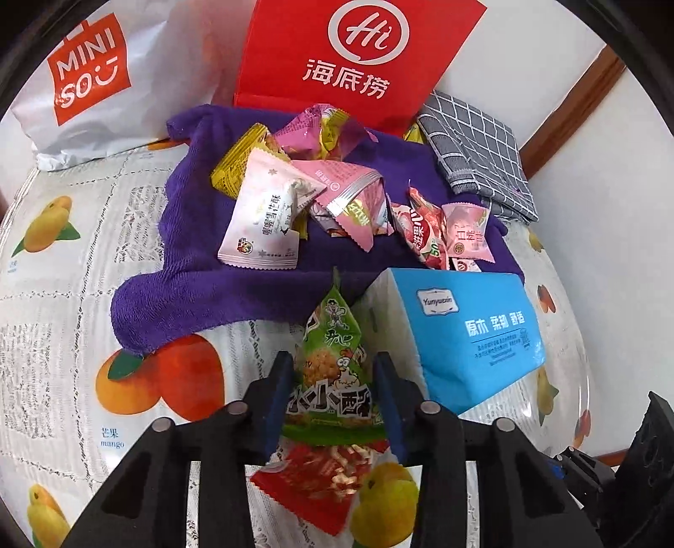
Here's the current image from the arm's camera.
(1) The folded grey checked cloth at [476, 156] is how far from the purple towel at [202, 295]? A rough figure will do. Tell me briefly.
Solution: 41 cm or so.
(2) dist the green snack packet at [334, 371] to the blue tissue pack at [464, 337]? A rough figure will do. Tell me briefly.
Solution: Roughly 7 cm in a straight line.
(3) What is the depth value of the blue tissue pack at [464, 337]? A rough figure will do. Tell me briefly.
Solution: Around 13 cm.
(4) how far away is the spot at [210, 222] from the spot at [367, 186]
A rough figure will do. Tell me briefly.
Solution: Around 11 cm, point to point.
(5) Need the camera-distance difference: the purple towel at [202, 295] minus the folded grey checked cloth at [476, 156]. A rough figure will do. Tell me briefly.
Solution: I'd say -20 cm.
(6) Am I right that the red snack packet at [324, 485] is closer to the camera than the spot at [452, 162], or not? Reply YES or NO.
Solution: YES
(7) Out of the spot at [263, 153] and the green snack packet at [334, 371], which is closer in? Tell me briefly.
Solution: The green snack packet at [334, 371] is in front.
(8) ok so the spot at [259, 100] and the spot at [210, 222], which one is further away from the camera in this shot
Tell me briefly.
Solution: The spot at [259, 100] sits farther back.
